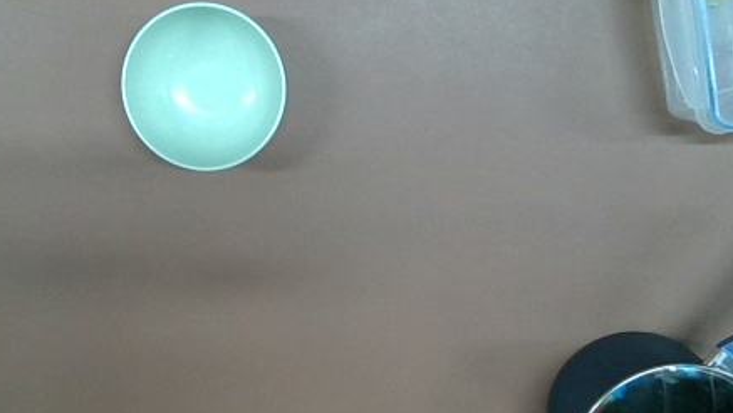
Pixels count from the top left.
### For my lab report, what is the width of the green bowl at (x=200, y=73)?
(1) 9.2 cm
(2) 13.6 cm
2

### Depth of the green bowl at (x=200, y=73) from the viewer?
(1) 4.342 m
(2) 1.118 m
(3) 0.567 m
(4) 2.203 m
3

